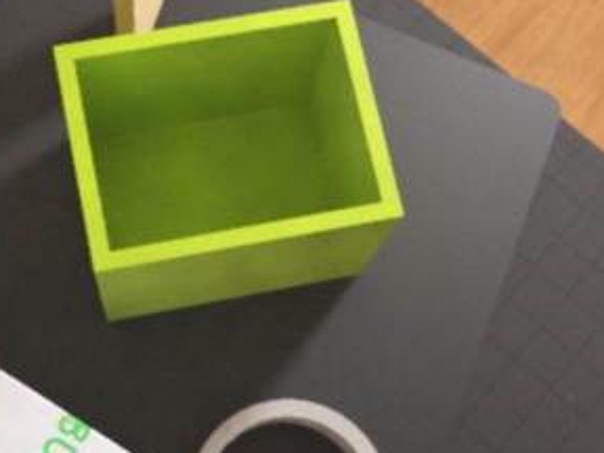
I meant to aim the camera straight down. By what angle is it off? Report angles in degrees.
18 degrees
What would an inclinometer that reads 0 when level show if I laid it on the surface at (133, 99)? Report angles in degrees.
90 degrees
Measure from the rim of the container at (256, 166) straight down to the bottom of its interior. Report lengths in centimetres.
9cm
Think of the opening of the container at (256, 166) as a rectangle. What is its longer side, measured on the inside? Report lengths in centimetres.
11cm
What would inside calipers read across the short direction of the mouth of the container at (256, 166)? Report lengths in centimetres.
8cm
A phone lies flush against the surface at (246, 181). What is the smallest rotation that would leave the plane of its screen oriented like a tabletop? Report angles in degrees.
0 degrees
